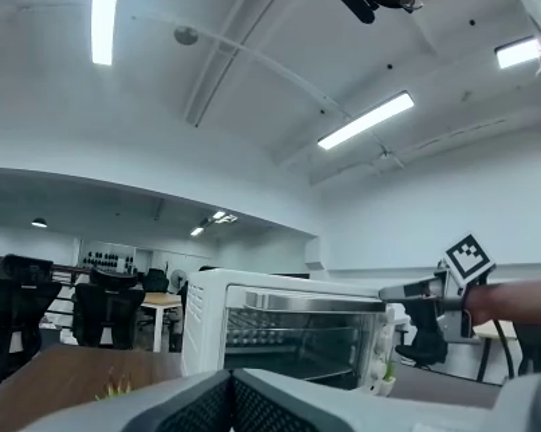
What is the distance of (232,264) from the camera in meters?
4.70

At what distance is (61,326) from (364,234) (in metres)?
4.47

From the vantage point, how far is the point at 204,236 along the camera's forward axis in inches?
173.44

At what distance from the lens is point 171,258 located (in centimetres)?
384.1

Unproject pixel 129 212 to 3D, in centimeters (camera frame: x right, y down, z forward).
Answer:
(-280.5, -18.6, 350.7)

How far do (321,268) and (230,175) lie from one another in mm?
2324

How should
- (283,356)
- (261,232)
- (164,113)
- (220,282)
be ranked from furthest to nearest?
(261,232)
(164,113)
(283,356)
(220,282)

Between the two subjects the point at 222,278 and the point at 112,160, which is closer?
the point at 222,278

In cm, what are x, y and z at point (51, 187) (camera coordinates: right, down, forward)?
(-415.4, -86.2, 262.8)

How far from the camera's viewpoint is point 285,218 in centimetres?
344.5

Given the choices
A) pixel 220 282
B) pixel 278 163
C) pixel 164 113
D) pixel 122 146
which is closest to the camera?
pixel 220 282

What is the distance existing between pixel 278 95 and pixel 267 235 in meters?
3.21

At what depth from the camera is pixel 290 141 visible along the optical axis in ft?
11.03

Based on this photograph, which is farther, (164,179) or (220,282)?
(164,179)

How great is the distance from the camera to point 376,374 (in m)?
0.34

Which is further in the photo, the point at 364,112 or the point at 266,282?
the point at 364,112

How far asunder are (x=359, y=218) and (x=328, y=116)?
166.2cm

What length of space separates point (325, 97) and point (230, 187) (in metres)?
1.68

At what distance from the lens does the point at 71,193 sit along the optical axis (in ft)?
9.43

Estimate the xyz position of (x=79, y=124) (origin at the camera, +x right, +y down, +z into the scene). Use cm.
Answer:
(-234.2, -138.1, 190.6)

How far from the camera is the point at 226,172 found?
9.871 feet

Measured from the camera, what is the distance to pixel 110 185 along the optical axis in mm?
2093

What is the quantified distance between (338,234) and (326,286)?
138.68 inches
